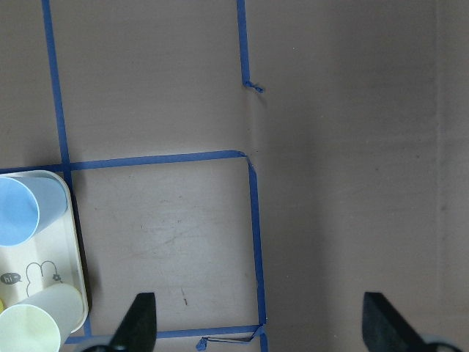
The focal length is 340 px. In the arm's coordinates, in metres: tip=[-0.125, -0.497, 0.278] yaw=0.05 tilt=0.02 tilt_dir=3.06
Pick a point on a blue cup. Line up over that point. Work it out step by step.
Blue cup: at (22, 214)
Where the gripper would land: (249, 198)
Gap right in the image ≈ -0.287 m
Gap up in the image ≈ -0.016 m
Image right, in the arm's axes = (cos(yaw), sin(yaw)) = (cos(0.05), sin(0.05)) = (0.999, 0.050)
Image up, in the arm's axes = (-sin(yaw), cos(yaw)) = (-0.050, 0.999)
Move = gap right × image right + gap up × image up = -0.287 × (0.999, 0.050) + (-0.016) × (-0.050, 0.999) = (-0.286, -0.030) m
Target = tip + move = (-0.125, -0.497) + (-0.286, -0.030) = (-0.411, -0.527) m
Distance to move = √((-0.286)² + (-0.030)²) = 0.288 m
Already lined up (within 0.02 m)? 0.288 ≥ 0.02, so no
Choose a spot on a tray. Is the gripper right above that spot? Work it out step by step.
Tray: at (46, 260)
Where the gripper would land: (249, 198)
Gap right in the image ≈ -0.273 m
Gap up in the image ≈ -0.083 m
Image right, in the arm's axes = (cos(yaw), sin(yaw)) = (cos(0.05), sin(0.05)) = (0.999, 0.050)
Image up, in the arm's axes = (-sin(yaw), cos(yaw)) = (-0.050, 0.999)
Move = gap right × image right + gap up × image up = -0.273 × (0.999, 0.050) + (-0.083) × (-0.050, 0.999) = (-0.269, -0.097) m
Target = tip + move = (-0.125, -0.497) + (-0.269, -0.097) = (-0.394, -0.594) m
Distance to move = √((-0.269)² + (-0.097)²) = 0.286 m
Lined up (within 0.02 m)? 0.286 ≥ 0.02, so no
